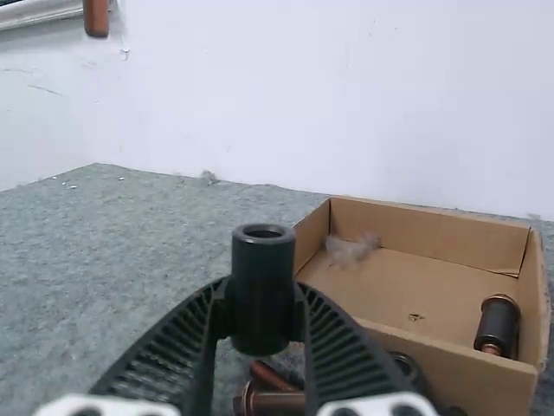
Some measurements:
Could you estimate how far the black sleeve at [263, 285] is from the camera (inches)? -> The depth is 4.3in.
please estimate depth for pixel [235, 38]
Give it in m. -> It's 0.477m away.
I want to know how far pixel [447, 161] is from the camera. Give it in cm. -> Pixel [447, 161] sits about 41.0cm away.
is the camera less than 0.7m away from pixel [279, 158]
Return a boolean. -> True
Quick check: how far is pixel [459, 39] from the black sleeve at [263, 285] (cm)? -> Estimated: 35.6cm.
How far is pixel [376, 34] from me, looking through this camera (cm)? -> It's 39.8cm away.
